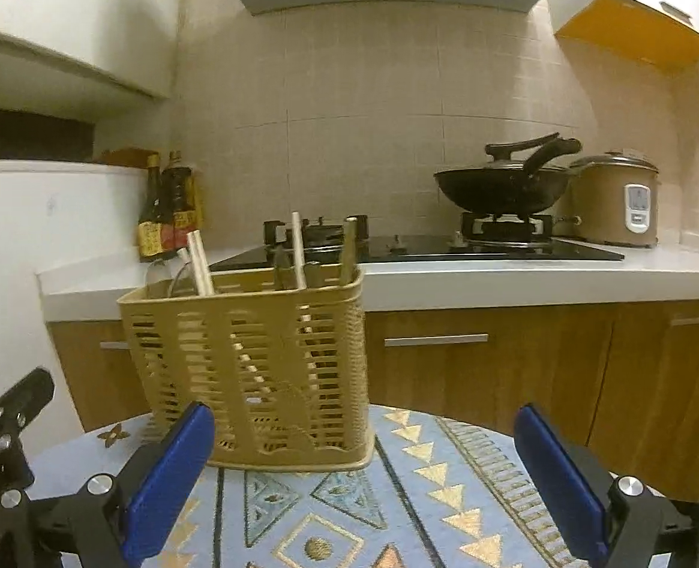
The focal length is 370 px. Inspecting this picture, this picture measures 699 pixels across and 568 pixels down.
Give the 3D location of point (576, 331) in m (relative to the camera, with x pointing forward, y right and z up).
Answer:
(0.489, 0.348, -0.069)

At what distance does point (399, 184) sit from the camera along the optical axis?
3.383 ft

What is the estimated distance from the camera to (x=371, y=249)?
0.674 metres

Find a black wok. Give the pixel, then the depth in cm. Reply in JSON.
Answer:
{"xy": [506, 187], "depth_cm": 65.9}

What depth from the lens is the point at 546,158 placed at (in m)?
0.512

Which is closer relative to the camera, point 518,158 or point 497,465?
point 497,465

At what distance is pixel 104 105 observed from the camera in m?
0.875

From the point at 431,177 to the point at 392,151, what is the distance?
0.137 meters

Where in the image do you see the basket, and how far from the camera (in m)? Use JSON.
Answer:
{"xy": [248, 367], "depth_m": 0.245}

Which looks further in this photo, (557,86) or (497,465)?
(557,86)

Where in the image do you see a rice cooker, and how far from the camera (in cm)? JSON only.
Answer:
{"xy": [617, 198], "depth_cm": 74.7}

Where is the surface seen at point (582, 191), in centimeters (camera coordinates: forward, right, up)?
(85.8, 64.0, 26.9)

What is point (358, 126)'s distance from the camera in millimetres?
1007

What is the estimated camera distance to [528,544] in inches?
6.54

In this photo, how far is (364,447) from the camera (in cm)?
26.8

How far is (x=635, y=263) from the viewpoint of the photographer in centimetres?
50.1

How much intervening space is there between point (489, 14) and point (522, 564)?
1322mm

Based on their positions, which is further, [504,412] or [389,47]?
[389,47]

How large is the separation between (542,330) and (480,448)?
293mm

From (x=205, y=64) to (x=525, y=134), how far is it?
1034 mm
